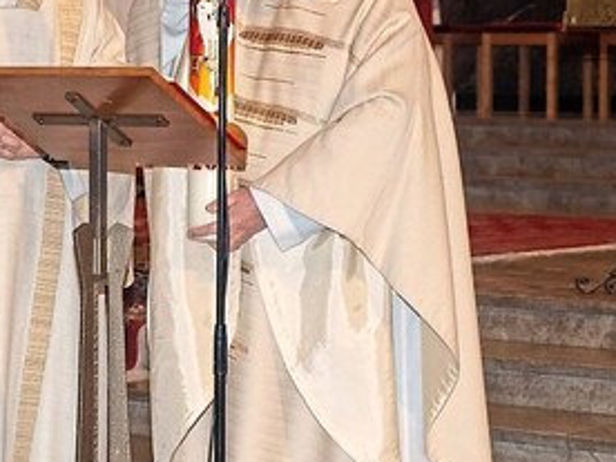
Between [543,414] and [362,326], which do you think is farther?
[543,414]

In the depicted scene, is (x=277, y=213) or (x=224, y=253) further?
(x=277, y=213)

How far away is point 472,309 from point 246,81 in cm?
68

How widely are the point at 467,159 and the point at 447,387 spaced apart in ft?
21.0

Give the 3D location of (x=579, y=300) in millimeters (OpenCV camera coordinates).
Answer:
(782, 199, 7144)

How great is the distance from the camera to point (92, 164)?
14.4ft

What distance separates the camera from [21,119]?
448cm

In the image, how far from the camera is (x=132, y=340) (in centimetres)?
738

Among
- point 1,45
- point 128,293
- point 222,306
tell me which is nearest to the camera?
point 222,306

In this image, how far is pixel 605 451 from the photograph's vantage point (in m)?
6.22

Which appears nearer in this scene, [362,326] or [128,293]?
[362,326]

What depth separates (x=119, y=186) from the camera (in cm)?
561

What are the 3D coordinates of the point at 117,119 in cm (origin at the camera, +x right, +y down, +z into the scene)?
(-34, -20, 436)

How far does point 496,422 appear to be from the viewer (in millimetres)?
6528

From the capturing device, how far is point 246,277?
5153 mm

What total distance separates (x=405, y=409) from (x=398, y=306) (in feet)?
0.71

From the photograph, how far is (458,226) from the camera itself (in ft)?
17.0

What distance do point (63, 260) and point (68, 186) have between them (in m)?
0.17

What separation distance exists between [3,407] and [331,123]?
1.15 meters

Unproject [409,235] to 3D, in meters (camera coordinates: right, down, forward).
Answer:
(0.21, 0.01, 5.00)

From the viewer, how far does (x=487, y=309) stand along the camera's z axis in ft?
23.8

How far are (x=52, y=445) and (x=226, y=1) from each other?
1.88 metres

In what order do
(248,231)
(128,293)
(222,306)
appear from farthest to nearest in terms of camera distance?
(128,293) → (248,231) → (222,306)
